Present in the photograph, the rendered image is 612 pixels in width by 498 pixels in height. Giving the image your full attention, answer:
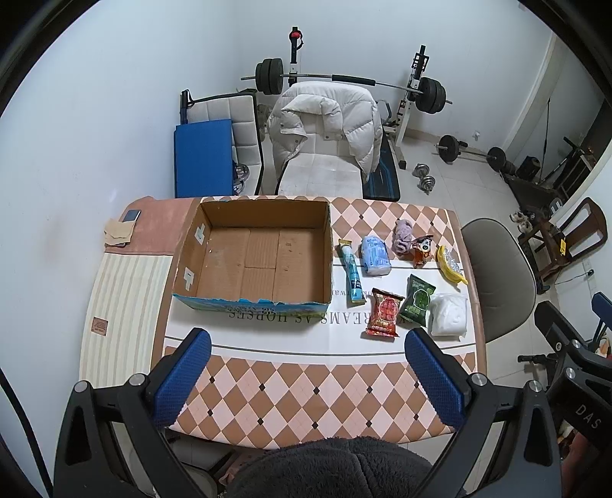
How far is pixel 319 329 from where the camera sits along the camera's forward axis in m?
0.517

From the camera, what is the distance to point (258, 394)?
1.458ft

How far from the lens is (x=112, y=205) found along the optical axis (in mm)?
606

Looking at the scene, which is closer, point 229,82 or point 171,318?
point 171,318

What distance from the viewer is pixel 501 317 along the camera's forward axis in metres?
0.525

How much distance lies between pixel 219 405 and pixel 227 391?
41 millimetres

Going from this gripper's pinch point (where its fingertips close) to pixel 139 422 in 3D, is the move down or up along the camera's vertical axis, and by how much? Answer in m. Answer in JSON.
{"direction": "down", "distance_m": 0.017}

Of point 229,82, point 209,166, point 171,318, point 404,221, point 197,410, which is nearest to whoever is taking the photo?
point 197,410

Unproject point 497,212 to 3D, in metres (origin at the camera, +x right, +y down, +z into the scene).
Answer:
(1.839, -0.453, 1.681)

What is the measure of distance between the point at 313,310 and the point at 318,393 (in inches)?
7.35

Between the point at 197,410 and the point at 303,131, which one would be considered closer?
the point at 197,410

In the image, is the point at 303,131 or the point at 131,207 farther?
the point at 303,131

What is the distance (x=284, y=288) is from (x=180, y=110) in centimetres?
106.2

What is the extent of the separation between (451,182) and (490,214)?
0.487m

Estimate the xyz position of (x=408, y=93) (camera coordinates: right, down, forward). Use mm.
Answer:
(830, -1353, 1436)

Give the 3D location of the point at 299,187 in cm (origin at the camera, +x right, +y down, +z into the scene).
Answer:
(-3.7, -35.1, 111.4)

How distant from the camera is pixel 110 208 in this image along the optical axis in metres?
0.598

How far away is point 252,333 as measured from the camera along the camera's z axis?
51.0 cm

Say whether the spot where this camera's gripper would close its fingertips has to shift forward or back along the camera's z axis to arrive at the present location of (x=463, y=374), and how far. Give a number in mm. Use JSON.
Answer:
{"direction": "back", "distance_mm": 60}

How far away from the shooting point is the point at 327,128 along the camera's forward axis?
43.03 inches

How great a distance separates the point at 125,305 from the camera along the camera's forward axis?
1.700 feet

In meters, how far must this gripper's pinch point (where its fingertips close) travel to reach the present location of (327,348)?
0.404

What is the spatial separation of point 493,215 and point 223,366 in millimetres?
2351

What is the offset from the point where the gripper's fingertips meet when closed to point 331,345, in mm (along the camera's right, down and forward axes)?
(54, 158, 370)

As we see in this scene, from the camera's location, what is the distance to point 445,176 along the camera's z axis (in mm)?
1837

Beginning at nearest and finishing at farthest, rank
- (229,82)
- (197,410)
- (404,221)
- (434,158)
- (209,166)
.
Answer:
(197,410)
(404,221)
(209,166)
(229,82)
(434,158)

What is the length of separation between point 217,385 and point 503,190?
2.969 m
